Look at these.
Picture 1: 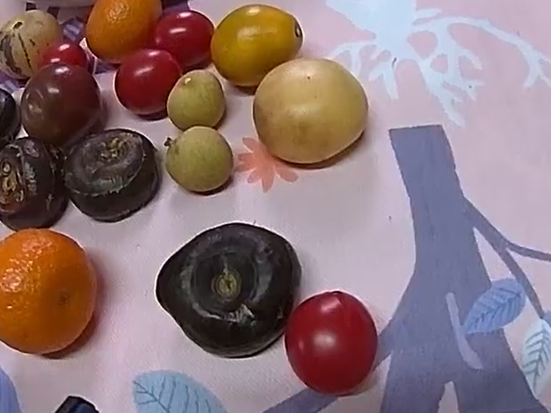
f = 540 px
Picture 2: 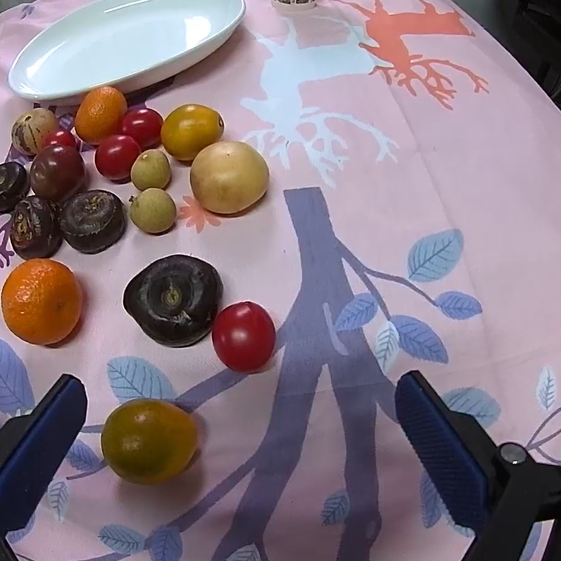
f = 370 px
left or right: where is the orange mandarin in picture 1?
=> left
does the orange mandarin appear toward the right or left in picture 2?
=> left
